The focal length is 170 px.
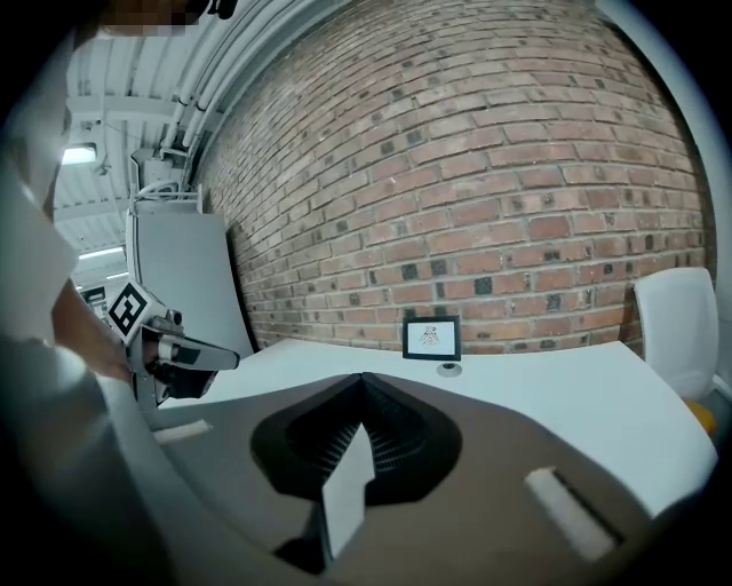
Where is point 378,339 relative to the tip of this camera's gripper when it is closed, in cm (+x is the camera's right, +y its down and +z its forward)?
(4.8, 10.1, 43.7)

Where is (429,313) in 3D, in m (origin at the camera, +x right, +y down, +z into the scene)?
(0.172, 0.058, 0.445)

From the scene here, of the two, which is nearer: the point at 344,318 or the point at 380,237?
the point at 380,237

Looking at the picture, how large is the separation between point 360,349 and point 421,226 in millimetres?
422

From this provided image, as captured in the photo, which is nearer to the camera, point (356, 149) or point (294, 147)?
point (356, 149)

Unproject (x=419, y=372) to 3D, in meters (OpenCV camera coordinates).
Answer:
(0.128, 0.193, 0.379)

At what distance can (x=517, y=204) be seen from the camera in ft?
0.941

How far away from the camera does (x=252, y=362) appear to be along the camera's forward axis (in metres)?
0.576

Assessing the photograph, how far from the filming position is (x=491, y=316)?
36.8 cm

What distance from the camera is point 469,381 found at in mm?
302

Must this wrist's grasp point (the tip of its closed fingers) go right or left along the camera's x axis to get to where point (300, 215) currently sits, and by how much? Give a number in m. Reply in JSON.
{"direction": "left", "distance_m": 0.237}

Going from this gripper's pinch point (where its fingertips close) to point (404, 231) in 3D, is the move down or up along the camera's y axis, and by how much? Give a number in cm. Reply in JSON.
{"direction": "up", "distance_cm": 20.9}

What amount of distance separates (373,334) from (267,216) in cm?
69.8

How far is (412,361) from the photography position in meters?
0.433

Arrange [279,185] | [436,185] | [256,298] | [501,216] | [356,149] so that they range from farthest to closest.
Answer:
[256,298], [279,185], [356,149], [436,185], [501,216]

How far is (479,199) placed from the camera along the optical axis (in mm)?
327

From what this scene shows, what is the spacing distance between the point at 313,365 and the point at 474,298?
0.493 m

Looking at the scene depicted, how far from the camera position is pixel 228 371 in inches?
20.08

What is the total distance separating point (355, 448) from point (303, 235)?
636 mm

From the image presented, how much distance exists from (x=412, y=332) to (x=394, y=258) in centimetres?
20.8

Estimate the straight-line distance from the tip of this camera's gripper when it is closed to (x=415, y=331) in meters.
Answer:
0.374

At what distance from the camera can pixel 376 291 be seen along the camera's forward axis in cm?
51.0

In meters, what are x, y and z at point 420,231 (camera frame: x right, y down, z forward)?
(0.139, -0.151, 0.411)

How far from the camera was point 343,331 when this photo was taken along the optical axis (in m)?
0.608

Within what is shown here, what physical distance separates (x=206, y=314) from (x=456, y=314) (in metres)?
1.107

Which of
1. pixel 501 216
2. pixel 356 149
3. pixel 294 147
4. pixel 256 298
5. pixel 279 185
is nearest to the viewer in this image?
pixel 501 216

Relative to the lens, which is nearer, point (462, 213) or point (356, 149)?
point (462, 213)
